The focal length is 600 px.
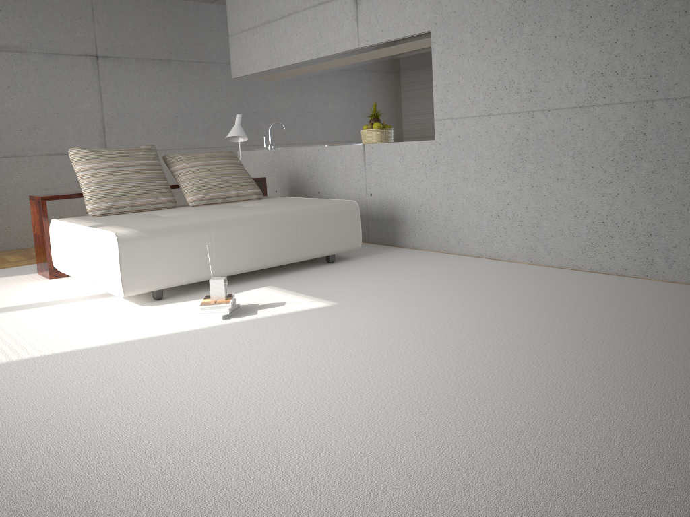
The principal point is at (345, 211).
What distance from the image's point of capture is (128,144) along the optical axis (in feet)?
25.8

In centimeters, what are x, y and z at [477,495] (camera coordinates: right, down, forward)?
(37, 80, 167)

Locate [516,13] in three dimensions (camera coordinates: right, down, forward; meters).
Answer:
(1.31, -1.51, 4.55)

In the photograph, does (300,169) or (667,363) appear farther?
(300,169)

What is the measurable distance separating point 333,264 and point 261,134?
456cm

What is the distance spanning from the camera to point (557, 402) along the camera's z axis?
7.31 ft

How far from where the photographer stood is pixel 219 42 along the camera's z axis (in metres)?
8.66

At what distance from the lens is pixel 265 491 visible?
5.73 feet

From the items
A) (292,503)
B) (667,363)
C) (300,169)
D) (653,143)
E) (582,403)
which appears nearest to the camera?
(292,503)

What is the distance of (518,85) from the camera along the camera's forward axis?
4.60 m

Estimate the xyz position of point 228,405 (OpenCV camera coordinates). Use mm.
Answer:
(-462, 771, 2355)

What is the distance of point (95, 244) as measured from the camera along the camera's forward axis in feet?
13.6

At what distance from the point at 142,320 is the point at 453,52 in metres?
3.26

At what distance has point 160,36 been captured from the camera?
808 cm

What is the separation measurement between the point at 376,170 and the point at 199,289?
7.46 feet

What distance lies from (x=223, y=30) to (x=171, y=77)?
43.8 inches

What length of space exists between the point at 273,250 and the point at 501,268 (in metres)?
1.77

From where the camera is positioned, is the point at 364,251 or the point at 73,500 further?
the point at 364,251

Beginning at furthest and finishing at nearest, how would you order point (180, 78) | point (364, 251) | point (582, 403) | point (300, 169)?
1. point (180, 78)
2. point (300, 169)
3. point (364, 251)
4. point (582, 403)

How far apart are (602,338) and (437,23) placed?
3196mm

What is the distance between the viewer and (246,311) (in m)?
3.74

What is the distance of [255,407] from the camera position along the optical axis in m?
2.32

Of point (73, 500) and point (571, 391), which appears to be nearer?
point (73, 500)
